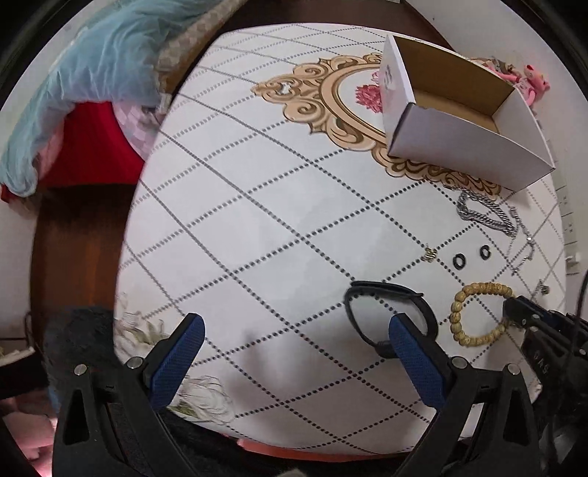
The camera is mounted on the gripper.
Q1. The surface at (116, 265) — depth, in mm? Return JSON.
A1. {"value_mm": 698}

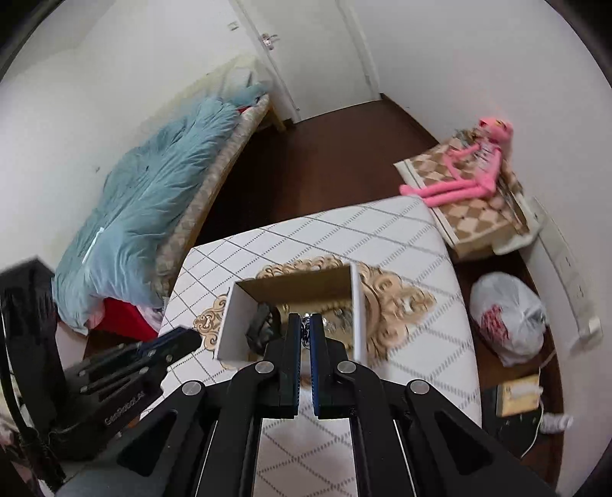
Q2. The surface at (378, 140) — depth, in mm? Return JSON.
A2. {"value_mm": 1431}

